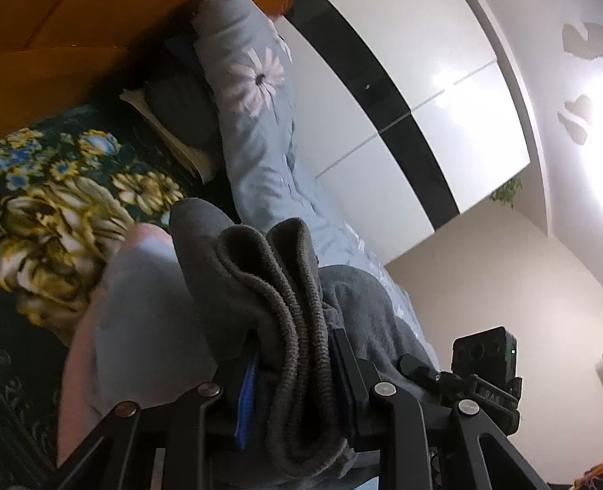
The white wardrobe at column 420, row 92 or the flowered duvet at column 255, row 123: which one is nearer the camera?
I'd say the flowered duvet.
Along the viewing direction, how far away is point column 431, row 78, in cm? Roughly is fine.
153 cm, roughly.
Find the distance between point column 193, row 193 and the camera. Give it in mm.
Around 515 mm.
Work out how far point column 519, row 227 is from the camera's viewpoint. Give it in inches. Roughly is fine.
The camera is 110 in from point column 519, row 227.
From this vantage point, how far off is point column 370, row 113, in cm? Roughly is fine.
It's roughly 168 cm from the lens.
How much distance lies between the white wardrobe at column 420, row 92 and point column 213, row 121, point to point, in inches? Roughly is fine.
Roughly 67 in.
